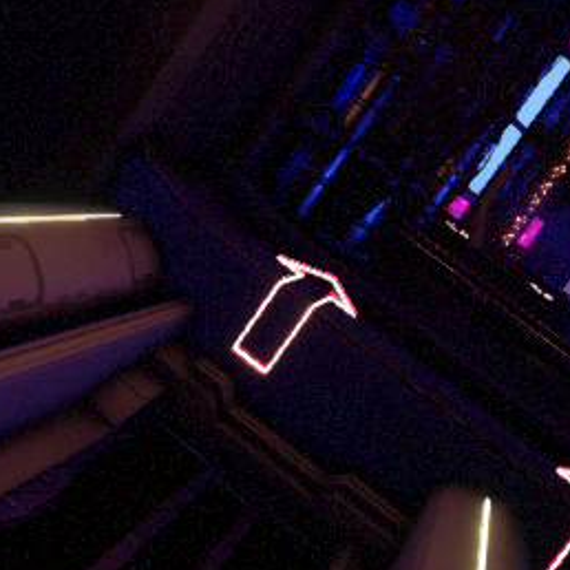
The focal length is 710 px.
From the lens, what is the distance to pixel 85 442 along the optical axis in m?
6.28

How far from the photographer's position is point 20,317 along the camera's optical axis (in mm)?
5866

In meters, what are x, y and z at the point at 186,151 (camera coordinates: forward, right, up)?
(8.96, -1.12, 1.68)

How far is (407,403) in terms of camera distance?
7.14 meters

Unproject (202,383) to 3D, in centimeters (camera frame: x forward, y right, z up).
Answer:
(737, -72, -91)

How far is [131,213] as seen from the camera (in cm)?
784

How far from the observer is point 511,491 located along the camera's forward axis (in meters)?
6.91

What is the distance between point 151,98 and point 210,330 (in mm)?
2425

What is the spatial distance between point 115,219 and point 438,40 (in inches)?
250

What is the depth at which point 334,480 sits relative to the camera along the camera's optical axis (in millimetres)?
7154

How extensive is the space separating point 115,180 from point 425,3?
527 centimetres

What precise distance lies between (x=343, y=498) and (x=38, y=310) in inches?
126

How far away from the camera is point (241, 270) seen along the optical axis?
753cm

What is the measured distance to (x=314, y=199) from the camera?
1116cm

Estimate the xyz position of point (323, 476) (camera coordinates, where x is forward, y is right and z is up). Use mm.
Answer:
(7234, 454, -1827)

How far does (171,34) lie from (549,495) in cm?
584

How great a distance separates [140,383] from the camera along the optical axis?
7082mm
